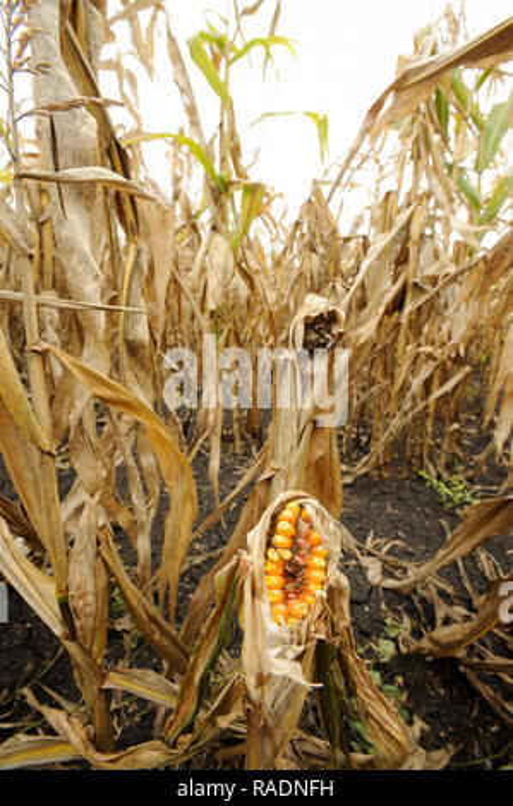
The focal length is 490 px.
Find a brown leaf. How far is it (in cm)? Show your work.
Pixel: (165, 462)
Edge pixels: (48, 345), (172, 613)
Span in the image = √((172 − 48)² + (613 − 345)²) = 295 px
Actual span ≈ 30.5 cm
Depth = focal length × actual span ÷ span in the image = 490 × 30.5 ÷ 295 = 50.7 cm
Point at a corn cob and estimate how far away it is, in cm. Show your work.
Pixel: (294, 565)
Edge pixels: (290, 625), (297, 503)
Span in the image = √((297 − 290)² + (625 − 503)²) = 122 px
Actual span ≈ 10.3 cm
Depth = focal length × actual span ÷ span in the image = 490 × 10.3 ÷ 122 = 41.4 cm
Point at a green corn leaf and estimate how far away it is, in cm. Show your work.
Pixel: (205, 652)
Edge pixels: (172, 743), (237, 558)
Span in the image = √((237 − 172)² + (743 − 558)²) = 196 px
Actual span ≈ 18.2 cm
Depth = focal length × actual span ÷ span in the image = 490 × 18.2 ÷ 196 = 45.5 cm
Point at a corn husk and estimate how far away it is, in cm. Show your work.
Pixel: (306, 659)
Edge pixels: (275, 501), (337, 765)
Span in the image = √((337 − 275)² + (765 − 501)²) = 271 px
Actual span ≈ 22.8 cm
Depth = focal length × actual span ÷ span in the image = 490 × 22.8 ÷ 271 = 41.2 cm
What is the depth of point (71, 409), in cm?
52.3
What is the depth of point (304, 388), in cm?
49.8
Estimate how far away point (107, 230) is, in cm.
56.1
